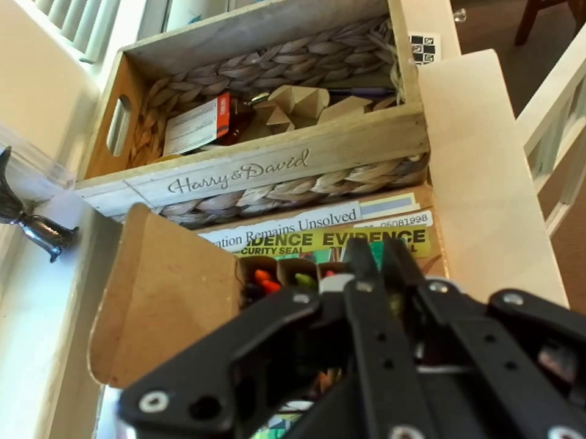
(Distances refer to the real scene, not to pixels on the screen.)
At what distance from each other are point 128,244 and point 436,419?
13.6 cm

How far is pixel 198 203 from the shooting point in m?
0.403

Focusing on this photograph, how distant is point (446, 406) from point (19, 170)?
0.464m

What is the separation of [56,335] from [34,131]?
20.3 cm

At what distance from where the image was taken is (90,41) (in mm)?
554

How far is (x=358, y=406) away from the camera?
81 mm

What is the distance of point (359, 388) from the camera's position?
0.267ft

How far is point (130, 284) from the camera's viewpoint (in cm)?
17.7

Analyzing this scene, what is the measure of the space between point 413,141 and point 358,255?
203 millimetres

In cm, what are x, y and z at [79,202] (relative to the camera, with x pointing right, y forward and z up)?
(-21.6, 45.3, 1.8)

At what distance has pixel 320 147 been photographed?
1.109ft

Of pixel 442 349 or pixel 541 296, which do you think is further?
pixel 541 296

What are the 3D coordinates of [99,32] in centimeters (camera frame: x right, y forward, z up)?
(-24.5, 56.9, 23.7)

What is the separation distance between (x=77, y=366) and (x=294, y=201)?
0.243 metres

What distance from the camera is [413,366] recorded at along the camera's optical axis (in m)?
0.088

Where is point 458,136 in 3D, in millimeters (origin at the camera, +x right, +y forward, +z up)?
(161, 436, 80)

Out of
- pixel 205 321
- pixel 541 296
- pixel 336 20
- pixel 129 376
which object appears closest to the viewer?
pixel 129 376

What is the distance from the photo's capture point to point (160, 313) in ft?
0.615

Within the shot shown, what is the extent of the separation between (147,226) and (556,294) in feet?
1.021

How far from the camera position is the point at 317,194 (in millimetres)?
389

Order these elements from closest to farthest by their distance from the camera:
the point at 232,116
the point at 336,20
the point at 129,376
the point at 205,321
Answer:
the point at 129,376 < the point at 205,321 < the point at 336,20 < the point at 232,116

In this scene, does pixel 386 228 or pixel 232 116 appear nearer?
pixel 386 228

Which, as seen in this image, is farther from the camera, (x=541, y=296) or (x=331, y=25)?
(x=331, y=25)
